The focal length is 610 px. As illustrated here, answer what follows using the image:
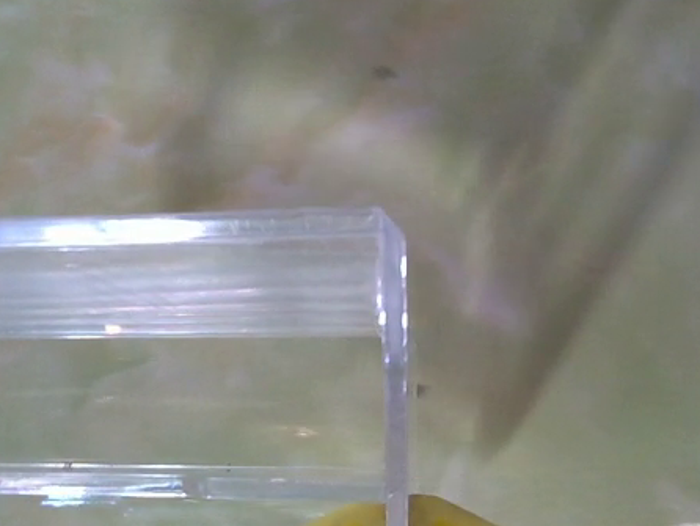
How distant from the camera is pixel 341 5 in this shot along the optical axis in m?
0.140

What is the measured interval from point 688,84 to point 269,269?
95mm

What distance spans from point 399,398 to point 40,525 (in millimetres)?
110

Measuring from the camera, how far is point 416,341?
137mm

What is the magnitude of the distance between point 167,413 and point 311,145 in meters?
0.076

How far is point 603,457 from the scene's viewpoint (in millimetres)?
127

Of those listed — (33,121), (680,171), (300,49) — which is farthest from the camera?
(33,121)

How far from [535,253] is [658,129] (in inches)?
1.38

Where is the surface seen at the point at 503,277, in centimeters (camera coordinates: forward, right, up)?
(13.2, 3.3, -0.3)

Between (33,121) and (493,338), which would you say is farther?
(33,121)

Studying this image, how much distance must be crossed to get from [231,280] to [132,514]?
7.2 cm

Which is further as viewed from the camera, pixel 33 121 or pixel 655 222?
pixel 33 121

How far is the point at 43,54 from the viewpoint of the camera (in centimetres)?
16.1

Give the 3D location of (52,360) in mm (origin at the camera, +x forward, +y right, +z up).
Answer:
(163, -78, -26)

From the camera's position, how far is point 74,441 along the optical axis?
0.163m

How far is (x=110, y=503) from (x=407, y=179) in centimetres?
11.4

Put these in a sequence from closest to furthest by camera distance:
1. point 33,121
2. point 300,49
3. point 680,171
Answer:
point 680,171 → point 300,49 → point 33,121

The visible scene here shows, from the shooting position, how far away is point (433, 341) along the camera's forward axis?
0.136 m

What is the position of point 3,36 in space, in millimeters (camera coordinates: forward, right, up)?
(164, -89, 58)

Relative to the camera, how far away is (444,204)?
0.135 meters

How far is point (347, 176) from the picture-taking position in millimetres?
140

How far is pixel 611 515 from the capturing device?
12.7 centimetres

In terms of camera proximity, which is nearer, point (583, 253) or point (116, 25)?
point (583, 253)
